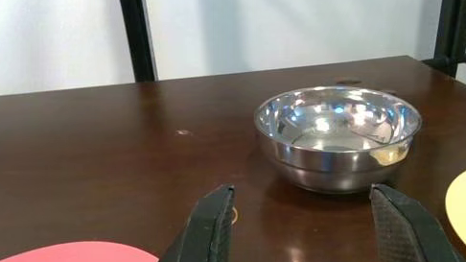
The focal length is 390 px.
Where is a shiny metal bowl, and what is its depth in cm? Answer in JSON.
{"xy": [338, 135], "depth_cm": 41.5}
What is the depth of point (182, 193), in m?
0.388
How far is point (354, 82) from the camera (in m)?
0.655
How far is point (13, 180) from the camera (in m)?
0.427
